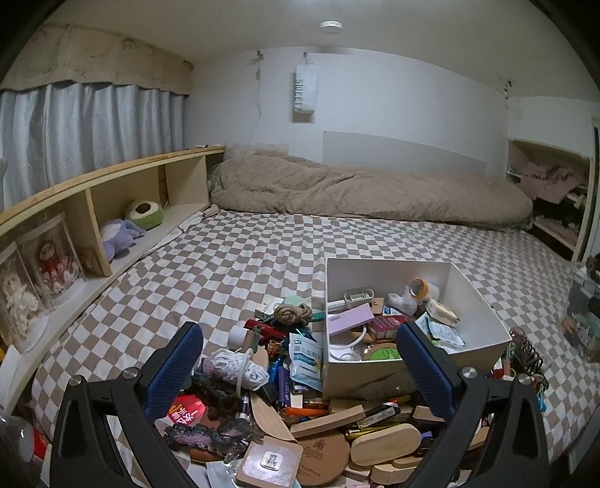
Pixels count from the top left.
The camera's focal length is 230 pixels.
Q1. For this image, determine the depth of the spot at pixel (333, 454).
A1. about 20.3 centimetres

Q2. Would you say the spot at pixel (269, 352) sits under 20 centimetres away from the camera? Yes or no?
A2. no

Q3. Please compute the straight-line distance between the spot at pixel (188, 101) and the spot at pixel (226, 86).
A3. about 27.5 centimetres

